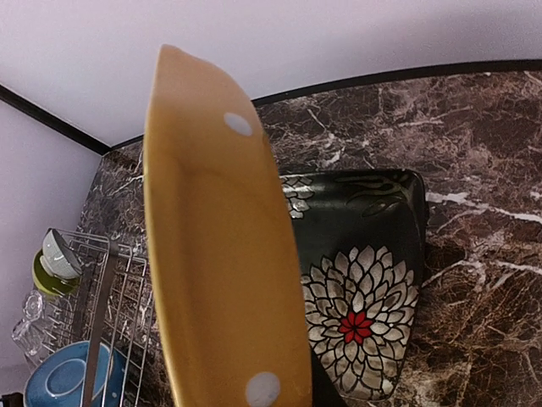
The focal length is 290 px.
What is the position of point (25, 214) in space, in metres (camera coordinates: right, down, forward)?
(-0.667, 0.028, 0.627)

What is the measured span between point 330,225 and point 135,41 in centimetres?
38.2

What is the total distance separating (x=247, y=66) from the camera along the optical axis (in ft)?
1.24

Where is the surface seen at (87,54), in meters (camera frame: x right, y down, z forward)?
(-0.310, -0.263, 0.401)

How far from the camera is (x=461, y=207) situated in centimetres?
20.9

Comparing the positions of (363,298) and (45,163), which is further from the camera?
(45,163)

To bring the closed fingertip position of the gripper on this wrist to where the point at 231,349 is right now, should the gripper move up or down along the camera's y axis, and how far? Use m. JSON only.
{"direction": "up", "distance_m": 0.024}

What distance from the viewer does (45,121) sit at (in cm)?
65.2

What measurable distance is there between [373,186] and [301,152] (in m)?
0.11

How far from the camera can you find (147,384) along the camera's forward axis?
0.220 ft

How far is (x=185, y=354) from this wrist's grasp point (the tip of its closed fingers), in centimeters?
5.6

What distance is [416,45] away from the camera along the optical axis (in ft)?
0.87

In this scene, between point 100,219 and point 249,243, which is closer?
point 249,243

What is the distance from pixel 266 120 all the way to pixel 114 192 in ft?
1.39

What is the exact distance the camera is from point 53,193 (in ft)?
2.29

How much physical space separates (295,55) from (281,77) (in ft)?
0.16

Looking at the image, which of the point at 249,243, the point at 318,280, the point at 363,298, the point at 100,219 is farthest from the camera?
the point at 100,219

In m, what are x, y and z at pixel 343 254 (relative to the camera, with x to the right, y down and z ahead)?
(0.071, 0.045, 0.249)

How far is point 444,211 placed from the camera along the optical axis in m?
0.22

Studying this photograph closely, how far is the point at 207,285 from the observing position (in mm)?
53

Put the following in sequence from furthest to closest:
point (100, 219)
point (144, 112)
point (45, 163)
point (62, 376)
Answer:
1. point (45, 163)
2. point (100, 219)
3. point (144, 112)
4. point (62, 376)

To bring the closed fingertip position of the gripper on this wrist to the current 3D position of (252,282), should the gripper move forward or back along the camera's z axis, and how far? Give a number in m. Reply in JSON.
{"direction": "back", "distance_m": 0.035}

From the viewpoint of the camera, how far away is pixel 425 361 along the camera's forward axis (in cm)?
18.2

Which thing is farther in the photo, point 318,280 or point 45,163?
point 45,163

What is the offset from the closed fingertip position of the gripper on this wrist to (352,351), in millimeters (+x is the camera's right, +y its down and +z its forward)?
(73, 69, 117)

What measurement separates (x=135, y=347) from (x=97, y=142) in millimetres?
658

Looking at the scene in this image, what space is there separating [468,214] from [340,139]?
158 mm
